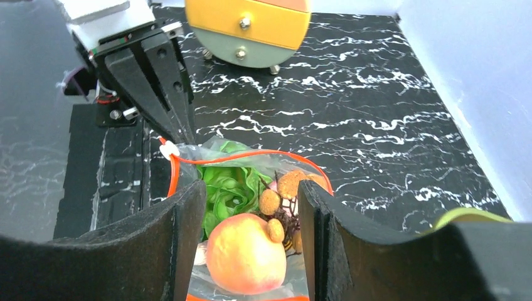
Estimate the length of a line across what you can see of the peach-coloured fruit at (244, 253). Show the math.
Physical size ≈ 6.9 cm
Edges: (207, 253), (285, 253)
Size in pixels = 285 - 207 = 78 px
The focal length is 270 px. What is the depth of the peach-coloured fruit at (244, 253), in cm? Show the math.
Depth = focal length × physical size / size in pixels = 270 × 6.9 / 78 = 23.9 cm
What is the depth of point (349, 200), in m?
0.513
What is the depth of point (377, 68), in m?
0.709
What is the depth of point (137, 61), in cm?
23.2
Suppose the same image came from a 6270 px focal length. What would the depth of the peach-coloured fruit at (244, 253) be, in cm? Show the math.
Depth = focal length × physical size / size in pixels = 6270 × 6.9 / 78 = 554.7 cm
